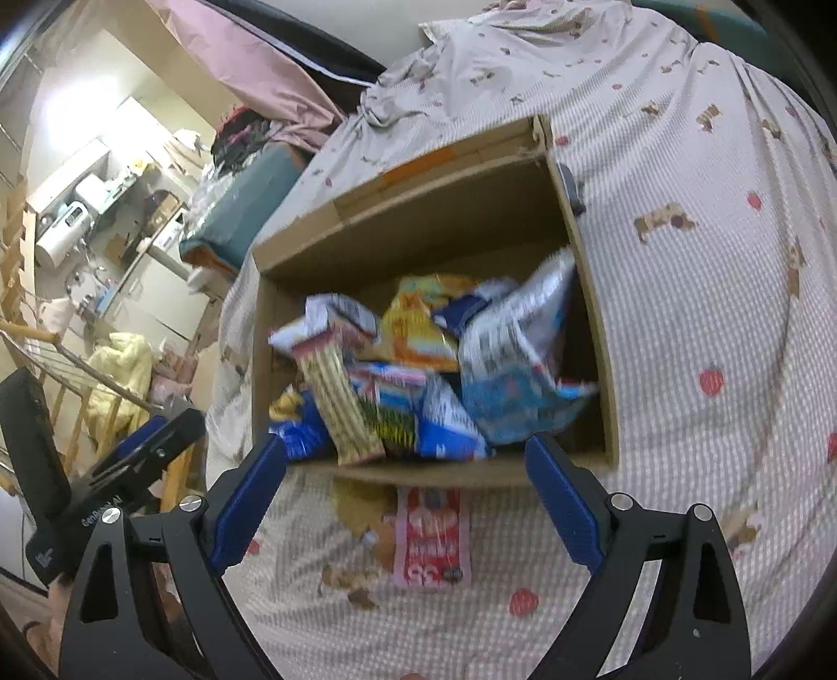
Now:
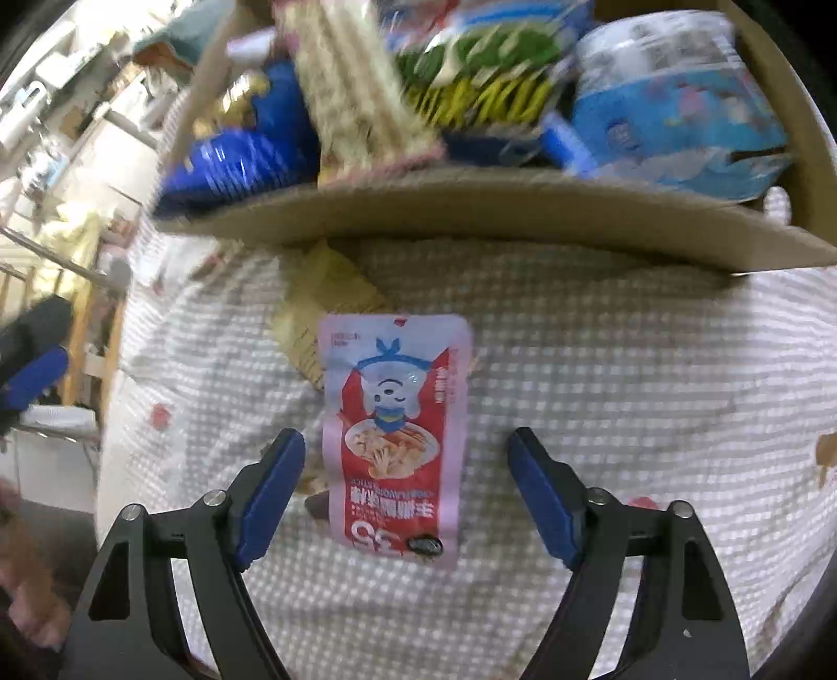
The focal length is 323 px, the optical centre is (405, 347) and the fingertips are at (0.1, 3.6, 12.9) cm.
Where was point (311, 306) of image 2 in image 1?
[347, 495]
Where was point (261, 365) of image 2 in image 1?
[321, 521]
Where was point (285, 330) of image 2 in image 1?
[334, 505]
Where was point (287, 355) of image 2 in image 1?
[337, 515]
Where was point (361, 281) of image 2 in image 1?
[373, 489]
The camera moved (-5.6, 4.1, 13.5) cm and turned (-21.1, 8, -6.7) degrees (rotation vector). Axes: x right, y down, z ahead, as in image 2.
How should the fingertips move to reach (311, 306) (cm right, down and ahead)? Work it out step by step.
Same point in image 1: (347, 495)
Lens distortion: too large to triangulate
Depth by eye ≈ 15.4 cm
Right of the camera = (x − centre x) × depth ÷ focal length = (311 − 405) × 15.4 ÷ 323 = -4.5 cm
Down from the camera = (y − centre y) × depth ÷ focal length = (306 − 347) × 15.4 ÷ 323 = -2.0 cm
Offset = (right, down, depth) − fingertips = (-4.5, -2.0, 15.4) − (0.1, 3.6, 12.9) = (-4.6, -5.6, 2.5) cm
Would closing now pinch that exact spot? no
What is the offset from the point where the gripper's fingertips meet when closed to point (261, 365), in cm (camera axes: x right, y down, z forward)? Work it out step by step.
Same point in image 1: (321, 521)
Lens distortion: too large to triangulate
Depth by eye ≈ 16.2 cm
Right of the camera ≈ -7.8 cm
Down from the camera ≈ 0.9 cm
Offset = (right, down, depth) − fingertips = (-7.8, 0.9, 16.2) − (0.1, 3.6, 12.9) = (-7.9, -2.7, 3.3) cm
Would closing now pinch that exact spot? no
